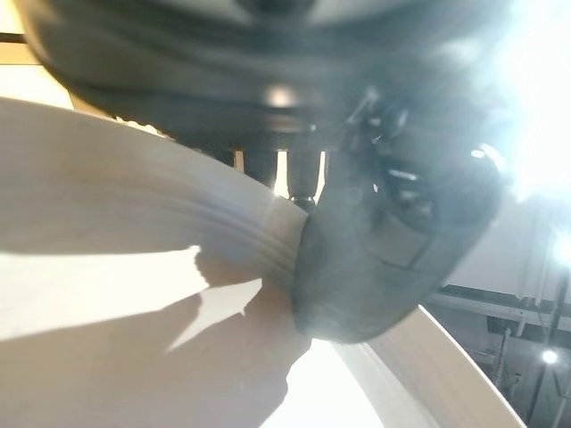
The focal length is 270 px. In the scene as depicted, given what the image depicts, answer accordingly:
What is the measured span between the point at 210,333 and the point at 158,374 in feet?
0.061

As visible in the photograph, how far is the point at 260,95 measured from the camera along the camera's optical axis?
6.3cm

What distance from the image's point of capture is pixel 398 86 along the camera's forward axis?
5.3 centimetres

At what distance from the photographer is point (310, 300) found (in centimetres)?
8.4

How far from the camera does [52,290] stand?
0.241 ft

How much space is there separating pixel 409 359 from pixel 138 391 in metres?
0.084

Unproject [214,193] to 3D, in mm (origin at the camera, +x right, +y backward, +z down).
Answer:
(-27, -89, -10)

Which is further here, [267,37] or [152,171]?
[152,171]

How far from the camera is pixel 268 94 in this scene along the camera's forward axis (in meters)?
0.063

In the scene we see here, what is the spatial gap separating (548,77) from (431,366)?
0.361ft

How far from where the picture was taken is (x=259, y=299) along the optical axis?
0.100 m

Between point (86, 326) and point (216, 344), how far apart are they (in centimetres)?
3.6

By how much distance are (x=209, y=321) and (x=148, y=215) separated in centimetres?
4.4

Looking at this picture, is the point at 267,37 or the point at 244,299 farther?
the point at 244,299

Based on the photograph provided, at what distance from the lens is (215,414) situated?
0.072 meters

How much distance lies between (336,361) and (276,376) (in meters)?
0.022

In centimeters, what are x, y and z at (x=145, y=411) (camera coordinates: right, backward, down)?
(-3.7, -6.6, 4.5)

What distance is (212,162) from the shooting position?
0.084 metres

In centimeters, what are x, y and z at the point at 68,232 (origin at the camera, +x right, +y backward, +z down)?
(-7.2, -8.6, 0.2)

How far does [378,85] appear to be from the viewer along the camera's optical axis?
0.180 ft
